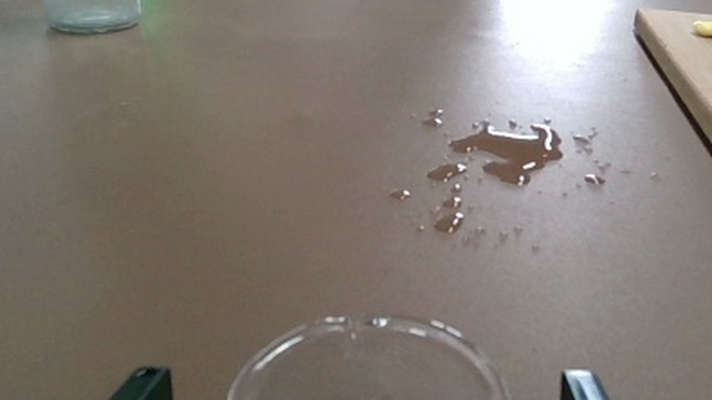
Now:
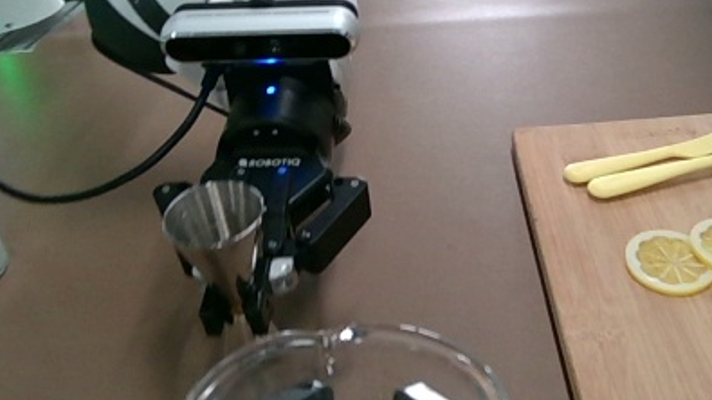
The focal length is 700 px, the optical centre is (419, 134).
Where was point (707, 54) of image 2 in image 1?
out of view
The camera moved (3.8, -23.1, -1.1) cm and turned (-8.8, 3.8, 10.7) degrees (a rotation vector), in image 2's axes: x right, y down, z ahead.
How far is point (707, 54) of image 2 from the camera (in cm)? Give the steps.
In image 1: out of view, so can't triangulate
Depth ≈ 73.7 cm
